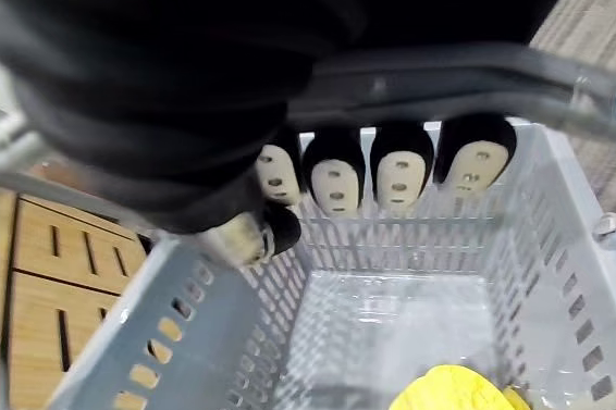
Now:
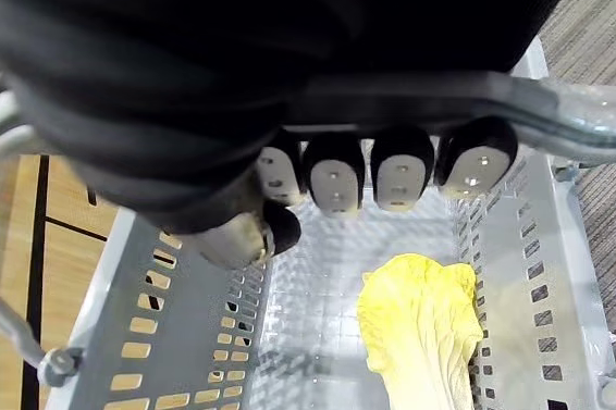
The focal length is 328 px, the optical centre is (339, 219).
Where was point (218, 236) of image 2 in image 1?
on the gripper
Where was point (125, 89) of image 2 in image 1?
on the gripper
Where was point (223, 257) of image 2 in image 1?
on the gripper
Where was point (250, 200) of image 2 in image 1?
on the gripper
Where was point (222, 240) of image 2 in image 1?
on the gripper
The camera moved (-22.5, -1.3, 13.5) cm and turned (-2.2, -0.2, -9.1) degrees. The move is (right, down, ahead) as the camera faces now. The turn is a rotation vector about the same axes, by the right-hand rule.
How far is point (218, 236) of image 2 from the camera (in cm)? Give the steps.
In image 1: it moves with the camera, so can't triangulate
Estimated depth ≈ 8.0 cm
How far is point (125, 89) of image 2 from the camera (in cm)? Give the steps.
In image 1: it moves with the camera, so can't triangulate
Estimated depth ≈ 4.6 cm
